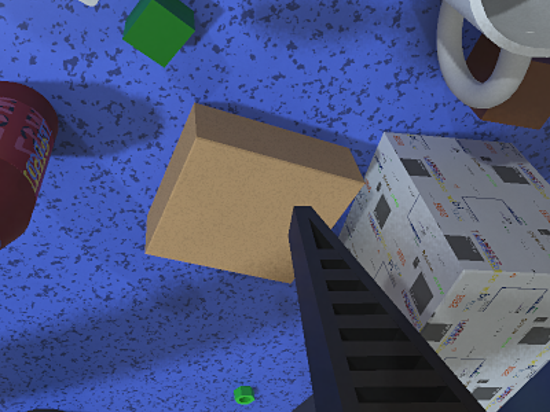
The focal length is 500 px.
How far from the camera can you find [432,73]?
0.866ft

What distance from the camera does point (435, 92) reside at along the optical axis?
0.894 ft

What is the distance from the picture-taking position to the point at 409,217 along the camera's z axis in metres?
0.256

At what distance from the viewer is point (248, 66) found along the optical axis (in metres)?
0.243

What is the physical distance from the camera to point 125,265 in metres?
0.328

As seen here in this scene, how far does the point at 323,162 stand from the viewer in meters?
0.263

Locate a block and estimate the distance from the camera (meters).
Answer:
(158, 25), 0.198 meters

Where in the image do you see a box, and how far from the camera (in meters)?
(245,192), 0.257 meters

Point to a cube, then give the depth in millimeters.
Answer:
[532, 91], 241 millimeters

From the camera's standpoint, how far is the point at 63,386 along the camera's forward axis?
0.420 m
